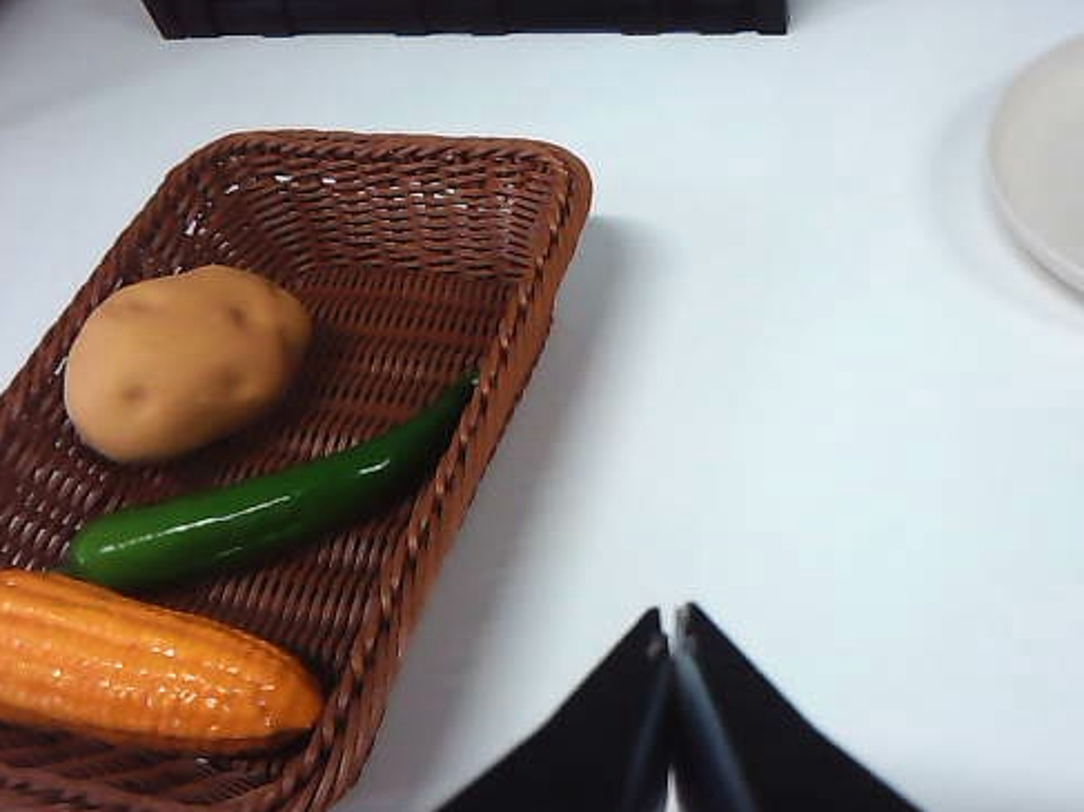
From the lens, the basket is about 34.8cm away.
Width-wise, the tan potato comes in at 6.1cm.
